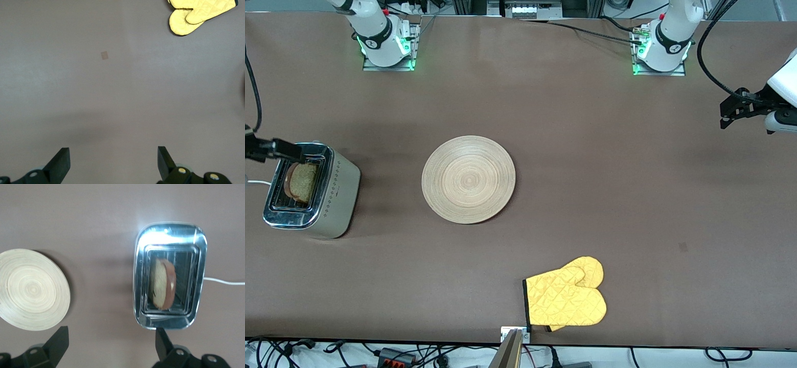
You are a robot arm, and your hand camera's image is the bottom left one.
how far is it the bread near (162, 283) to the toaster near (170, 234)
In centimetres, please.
~10.5 cm

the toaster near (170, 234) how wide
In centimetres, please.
~15.9 cm

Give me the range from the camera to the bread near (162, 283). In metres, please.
~0.299 m

